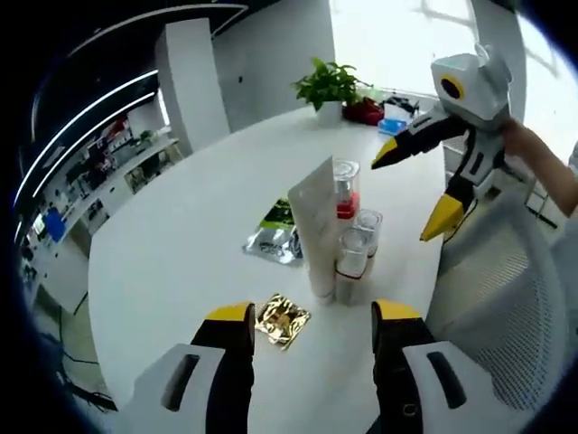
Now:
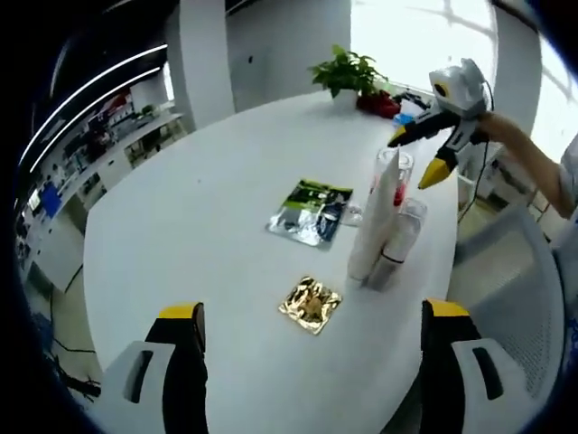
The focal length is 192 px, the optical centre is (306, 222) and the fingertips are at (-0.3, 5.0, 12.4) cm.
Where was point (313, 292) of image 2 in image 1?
[282, 309]
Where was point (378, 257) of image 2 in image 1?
[335, 274]
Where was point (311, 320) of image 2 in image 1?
[279, 336]
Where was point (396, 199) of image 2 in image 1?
[343, 212]
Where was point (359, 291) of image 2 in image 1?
[328, 307]
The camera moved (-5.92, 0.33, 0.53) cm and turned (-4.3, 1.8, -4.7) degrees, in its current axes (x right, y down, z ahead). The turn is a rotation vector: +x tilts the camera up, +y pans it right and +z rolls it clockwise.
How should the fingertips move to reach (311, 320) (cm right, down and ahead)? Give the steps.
Match in image 1: (279, 336)
Lens distortion: too large to triangulate
Estimated depth ≈ 22.0 cm
Right of the camera ≈ 0.5 cm
Down from the camera ≈ 12.3 cm
From the fingertips = (right, down, depth) - fingertips = (0.5, 12.3, 22.0) - (-0.3, 5.0, 12.4) = (0.8, 7.3, 9.6) cm
Between the fingers? no
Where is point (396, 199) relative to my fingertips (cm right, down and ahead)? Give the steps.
Match in image 1: (343, 212)
Lens distortion: too large to triangulate
Estimated depth ≈ 18.3 cm
Right of the camera ≈ 9.2 cm
Down from the camera ≈ -2.4 cm
From the fingertips = (right, down, depth) - fingertips = (9.2, -2.4, 18.3) - (-0.3, 5.0, 12.4) = (9.5, -7.4, 5.9) cm
Between the fingers? no
